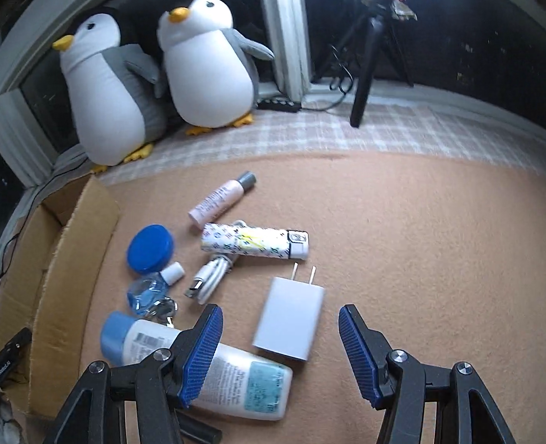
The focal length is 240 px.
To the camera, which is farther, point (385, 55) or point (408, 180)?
point (385, 55)

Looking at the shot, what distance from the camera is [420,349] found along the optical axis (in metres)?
0.121

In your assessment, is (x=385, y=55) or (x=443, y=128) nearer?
(x=443, y=128)

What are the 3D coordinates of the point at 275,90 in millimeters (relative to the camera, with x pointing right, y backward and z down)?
(3, -360, -223)

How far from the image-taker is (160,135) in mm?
338

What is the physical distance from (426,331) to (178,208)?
250mm

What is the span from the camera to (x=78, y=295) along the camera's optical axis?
162 mm

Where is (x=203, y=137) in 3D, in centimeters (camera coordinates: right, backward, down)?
(-10.1, -32.3, -12.5)

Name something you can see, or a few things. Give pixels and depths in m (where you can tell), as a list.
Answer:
- white wall charger (290,319): 0.130 m
- round blue lid (149,247): 0.195 m
- small clear-blue bottle (148,294)
- tan mat (432,249): 0.164 m
- white lotion bottle (240,380): 0.111 m
- patterned white tube (255,244): 0.174 m

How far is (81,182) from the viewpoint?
0.704 ft

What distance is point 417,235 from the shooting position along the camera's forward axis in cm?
17.4

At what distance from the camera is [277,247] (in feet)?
0.566

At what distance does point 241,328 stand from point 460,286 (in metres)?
0.173

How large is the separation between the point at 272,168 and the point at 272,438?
240 mm

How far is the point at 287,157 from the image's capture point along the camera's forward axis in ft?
0.841

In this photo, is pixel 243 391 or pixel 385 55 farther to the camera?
pixel 385 55

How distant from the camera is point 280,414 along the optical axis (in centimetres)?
10.4

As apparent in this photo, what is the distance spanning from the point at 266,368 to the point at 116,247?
8.06 inches
